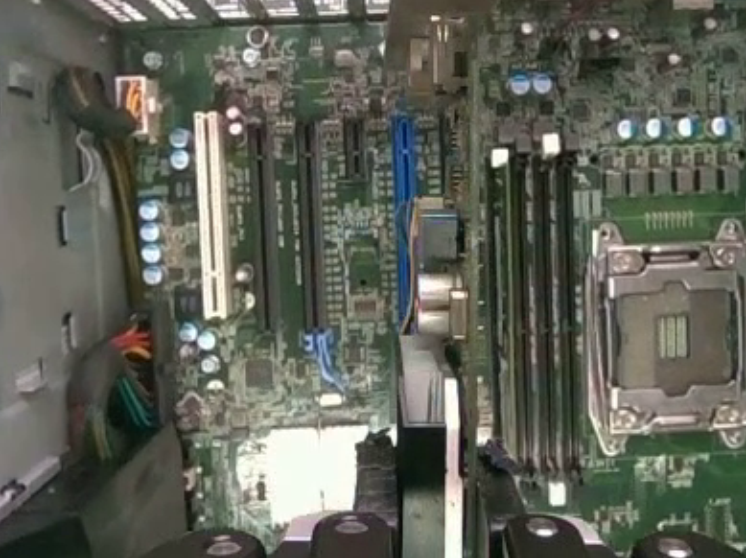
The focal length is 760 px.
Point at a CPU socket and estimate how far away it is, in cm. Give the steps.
Position in the image: (670, 325)
Edge pixels: (666, 245), (675, 431)
Apparent size = √((675 − 666)² + (431 − 245)²) = 186 px
Actual size ≈ 8.2 cm
Depth = focal length × actual size / apparent size = 760 × 8.2 / 186 = 33.5 cm
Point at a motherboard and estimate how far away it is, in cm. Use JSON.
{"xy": [643, 158], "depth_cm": 32.9}
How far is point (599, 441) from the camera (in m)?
0.333
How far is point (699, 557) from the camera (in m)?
0.097
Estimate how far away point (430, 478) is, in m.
0.132
